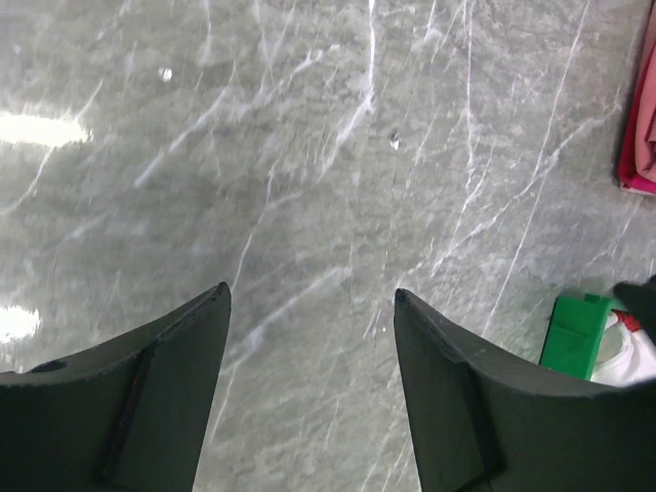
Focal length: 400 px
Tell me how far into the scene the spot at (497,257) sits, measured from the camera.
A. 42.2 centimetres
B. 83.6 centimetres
A
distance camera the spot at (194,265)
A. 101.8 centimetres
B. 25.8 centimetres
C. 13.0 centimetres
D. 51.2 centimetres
B
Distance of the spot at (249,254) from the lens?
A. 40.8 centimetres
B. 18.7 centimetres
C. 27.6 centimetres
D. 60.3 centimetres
C
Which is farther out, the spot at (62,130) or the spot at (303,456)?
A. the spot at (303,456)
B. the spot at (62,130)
A
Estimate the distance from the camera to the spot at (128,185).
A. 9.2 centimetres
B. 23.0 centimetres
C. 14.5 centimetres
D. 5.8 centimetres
B
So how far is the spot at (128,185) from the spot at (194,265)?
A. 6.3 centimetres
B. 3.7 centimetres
A
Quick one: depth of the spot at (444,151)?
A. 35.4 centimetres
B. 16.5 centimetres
A
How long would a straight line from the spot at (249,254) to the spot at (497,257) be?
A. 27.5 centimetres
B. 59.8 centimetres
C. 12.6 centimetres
A
